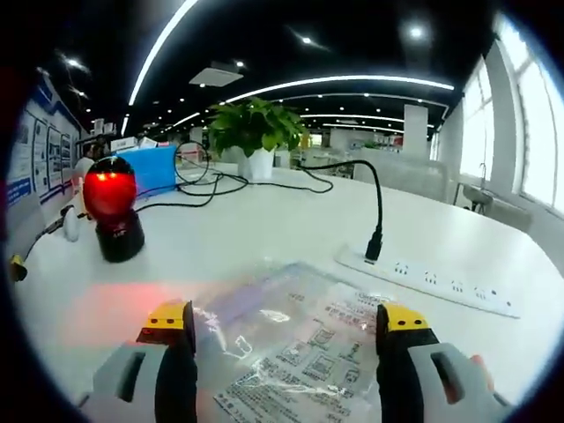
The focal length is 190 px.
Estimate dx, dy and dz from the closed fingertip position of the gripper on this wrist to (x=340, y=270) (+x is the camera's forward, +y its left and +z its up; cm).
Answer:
(7.3, -4.2, -0.4)

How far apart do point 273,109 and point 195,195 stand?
0.36 metres

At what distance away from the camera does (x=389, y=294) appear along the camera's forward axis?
159 mm

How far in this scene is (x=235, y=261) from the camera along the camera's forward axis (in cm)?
20.9

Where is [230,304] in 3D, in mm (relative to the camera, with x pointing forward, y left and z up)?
(138, 52, -72)

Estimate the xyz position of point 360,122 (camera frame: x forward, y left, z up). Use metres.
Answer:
(4.936, -2.084, 2.919)

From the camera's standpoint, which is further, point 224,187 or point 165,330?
point 224,187

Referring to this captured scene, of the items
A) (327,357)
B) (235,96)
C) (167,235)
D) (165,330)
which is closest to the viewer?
(165,330)

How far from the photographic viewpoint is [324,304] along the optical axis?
0.14 m

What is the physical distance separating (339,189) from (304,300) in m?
0.47

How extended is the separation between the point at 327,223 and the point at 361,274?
0.466ft

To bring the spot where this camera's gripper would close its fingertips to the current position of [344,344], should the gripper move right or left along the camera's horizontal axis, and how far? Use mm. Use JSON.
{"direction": "right", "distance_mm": 23}

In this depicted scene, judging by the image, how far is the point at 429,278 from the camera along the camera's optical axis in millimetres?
176

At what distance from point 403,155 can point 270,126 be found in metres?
0.60

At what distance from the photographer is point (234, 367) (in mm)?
83

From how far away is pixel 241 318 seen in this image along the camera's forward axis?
12.2 cm

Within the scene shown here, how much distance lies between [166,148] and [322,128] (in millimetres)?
5689

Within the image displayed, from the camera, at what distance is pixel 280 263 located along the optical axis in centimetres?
21.0

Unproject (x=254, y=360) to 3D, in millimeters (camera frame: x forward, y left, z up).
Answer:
(89, 24, -88)

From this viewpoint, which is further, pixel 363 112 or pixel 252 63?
pixel 363 112

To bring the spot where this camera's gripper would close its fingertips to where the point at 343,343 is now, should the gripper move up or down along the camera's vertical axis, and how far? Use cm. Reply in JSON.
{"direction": "down", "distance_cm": 2.9}

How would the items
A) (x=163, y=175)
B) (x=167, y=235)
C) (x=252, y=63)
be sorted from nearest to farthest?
(x=167, y=235) < (x=163, y=175) < (x=252, y=63)

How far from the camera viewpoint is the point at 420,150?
3825 mm

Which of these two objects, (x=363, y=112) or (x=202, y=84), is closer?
(x=202, y=84)

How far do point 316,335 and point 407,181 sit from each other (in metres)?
0.80

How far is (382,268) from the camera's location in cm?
20.2

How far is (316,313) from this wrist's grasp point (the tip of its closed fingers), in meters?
0.02
